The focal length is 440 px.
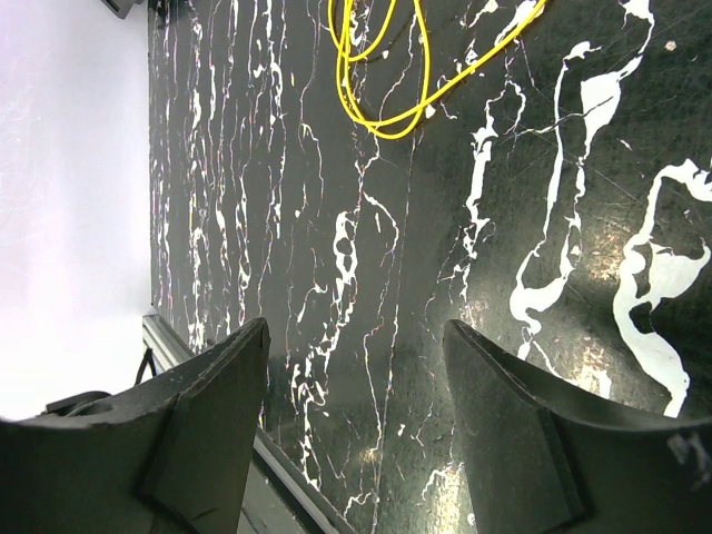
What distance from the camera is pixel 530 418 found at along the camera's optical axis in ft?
0.25

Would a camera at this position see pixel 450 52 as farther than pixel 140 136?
No

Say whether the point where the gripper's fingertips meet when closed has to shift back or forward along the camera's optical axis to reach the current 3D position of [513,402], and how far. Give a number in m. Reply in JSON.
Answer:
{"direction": "back", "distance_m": 0.066}

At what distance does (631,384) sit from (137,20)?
0.81m

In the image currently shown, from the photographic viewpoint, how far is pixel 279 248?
33.8 centimetres

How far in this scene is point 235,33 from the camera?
15.21 inches

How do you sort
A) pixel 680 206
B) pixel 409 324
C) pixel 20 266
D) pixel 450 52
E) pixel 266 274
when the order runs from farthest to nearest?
pixel 20 266 > pixel 266 274 > pixel 409 324 > pixel 450 52 > pixel 680 206

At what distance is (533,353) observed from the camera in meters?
0.17

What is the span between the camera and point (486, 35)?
180 mm

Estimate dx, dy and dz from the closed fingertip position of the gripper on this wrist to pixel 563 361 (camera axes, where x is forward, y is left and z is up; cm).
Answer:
(1.3, -7.8, -1.4)

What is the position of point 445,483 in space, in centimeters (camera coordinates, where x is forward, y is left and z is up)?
(21.3, -4.2, -10.4)

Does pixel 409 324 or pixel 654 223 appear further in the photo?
pixel 409 324

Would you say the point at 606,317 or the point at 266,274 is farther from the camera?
the point at 266,274

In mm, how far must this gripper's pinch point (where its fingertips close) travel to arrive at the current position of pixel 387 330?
95

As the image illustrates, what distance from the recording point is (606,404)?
0.08 meters

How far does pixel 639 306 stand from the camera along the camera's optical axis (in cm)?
14.0

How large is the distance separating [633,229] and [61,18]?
792mm

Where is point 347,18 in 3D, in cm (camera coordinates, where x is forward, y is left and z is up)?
(25.3, 0.7, 14.8)

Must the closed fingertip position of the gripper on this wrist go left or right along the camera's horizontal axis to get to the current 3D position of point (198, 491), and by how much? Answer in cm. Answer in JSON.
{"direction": "left", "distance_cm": 2.9}

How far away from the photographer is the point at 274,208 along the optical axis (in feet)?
1.13

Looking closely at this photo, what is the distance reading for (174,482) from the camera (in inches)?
2.85

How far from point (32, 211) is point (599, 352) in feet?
2.55

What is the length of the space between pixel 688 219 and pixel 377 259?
14.6cm

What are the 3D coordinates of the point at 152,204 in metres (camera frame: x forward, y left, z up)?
(0.671, 0.321, 0.105)

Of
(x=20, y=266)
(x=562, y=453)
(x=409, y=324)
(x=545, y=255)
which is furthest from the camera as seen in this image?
(x=20, y=266)

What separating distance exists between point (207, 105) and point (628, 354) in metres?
0.45

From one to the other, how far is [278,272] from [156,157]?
1.351ft
